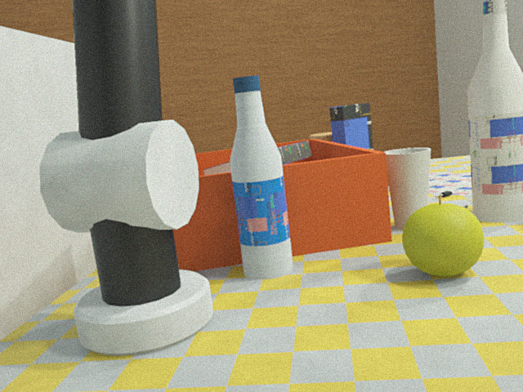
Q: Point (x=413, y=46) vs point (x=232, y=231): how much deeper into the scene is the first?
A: 129.7 in
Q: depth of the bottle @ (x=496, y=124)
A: 26.0 in
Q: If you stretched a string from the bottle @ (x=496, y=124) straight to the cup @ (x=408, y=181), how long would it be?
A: 5.4 in
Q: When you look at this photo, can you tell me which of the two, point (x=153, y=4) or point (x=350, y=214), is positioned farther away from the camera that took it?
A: point (x=350, y=214)
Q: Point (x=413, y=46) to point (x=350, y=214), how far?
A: 144.4 in
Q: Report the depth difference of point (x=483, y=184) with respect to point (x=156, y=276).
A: 9.8 in
